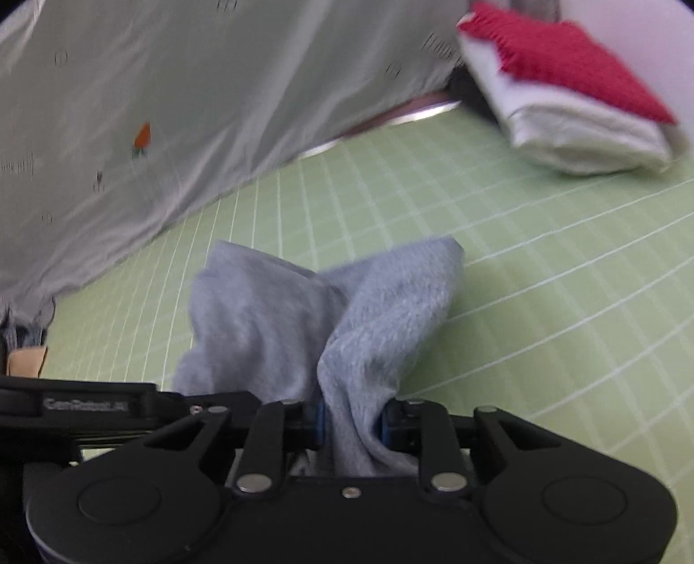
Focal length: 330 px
Depth comparison of the pale grey sheet at x=169, y=107 and the point at x=619, y=304: the farther is the pale grey sheet at x=169, y=107.
The distance between the camera and the point at x=588, y=189 comes out to 27.4 centimetres.
The picture puts the point at x=166, y=253 at a depth of 48.0 centimetres.
The point at x=384, y=90 appears at a camera distance of 48.7 centimetres.
The z-distance from the camera to the point at x=509, y=121 is 27.5 centimetres.
From the pale grey sheet at x=169, y=107 to the point at x=619, y=304 it is 62.6 centimetres.
Of the point at x=159, y=102 and the point at x=595, y=297, the lower depth value goes to the point at x=595, y=297.
Taking depth into account, the point at x=588, y=189 and the point at x=159, y=102 are 60.5 centimetres apart.
